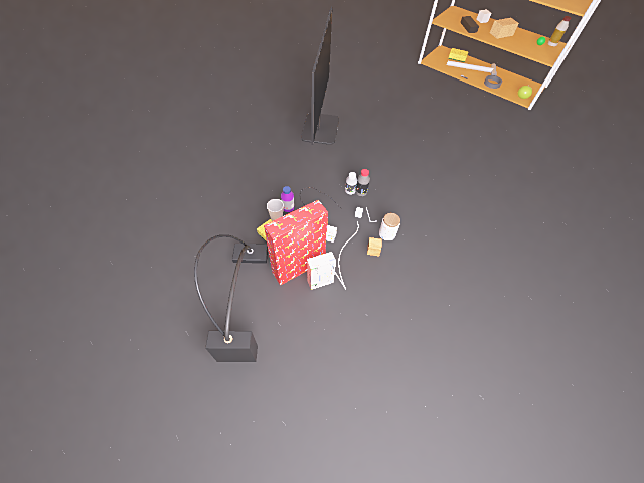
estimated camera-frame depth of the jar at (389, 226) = 1.30 m
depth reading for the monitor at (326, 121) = 1.76 m
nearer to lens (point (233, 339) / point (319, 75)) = point (233, 339)
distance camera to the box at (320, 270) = 1.15 m
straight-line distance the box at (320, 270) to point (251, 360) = 0.36 m
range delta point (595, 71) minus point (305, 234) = 1.03 m
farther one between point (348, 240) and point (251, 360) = point (348, 240)
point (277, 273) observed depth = 1.19 m
